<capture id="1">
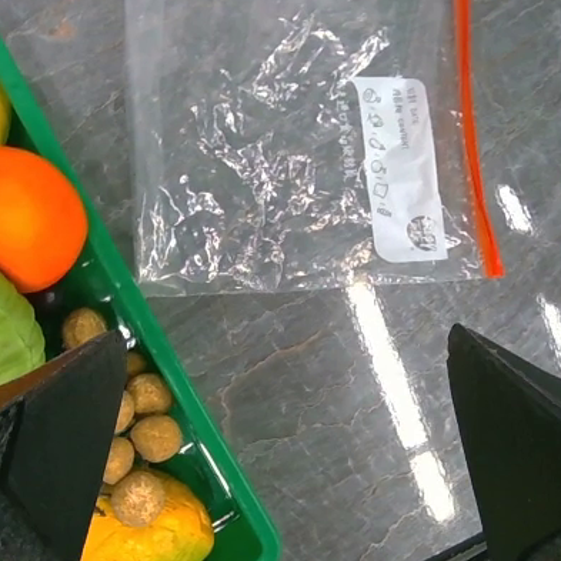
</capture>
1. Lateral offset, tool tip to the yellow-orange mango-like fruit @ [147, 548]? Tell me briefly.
Roughly 7.7 cm to the left for the yellow-orange mango-like fruit @ [147, 548].
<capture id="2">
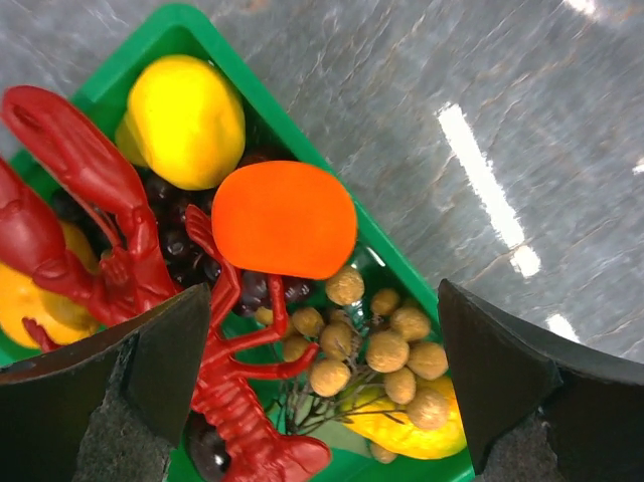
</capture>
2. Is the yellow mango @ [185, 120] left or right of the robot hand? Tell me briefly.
The yellow mango @ [185, 120]? left.
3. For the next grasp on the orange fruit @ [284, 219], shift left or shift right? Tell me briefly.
From what I can see, left.
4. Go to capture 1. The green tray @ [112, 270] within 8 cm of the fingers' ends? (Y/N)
N.
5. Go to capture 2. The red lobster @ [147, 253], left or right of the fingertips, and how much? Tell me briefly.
About 10.2 cm to the left.
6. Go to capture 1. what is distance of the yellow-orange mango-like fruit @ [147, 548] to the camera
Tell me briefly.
It's about 30.5 cm away.
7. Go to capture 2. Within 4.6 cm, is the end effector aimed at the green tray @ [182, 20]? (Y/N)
N.
